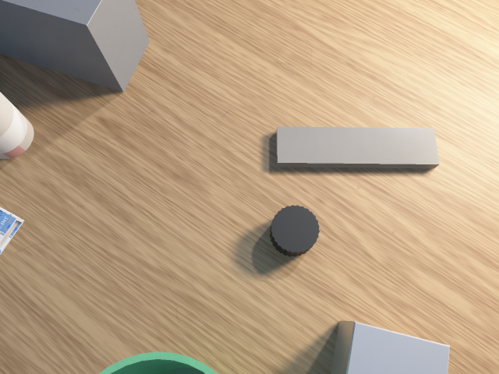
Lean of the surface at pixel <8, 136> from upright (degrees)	3
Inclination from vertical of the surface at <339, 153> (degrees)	90
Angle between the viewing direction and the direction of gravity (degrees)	19
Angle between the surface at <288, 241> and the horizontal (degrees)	0
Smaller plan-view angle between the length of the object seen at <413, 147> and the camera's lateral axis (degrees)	1
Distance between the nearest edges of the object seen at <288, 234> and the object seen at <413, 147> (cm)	3.5
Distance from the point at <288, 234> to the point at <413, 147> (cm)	11.7
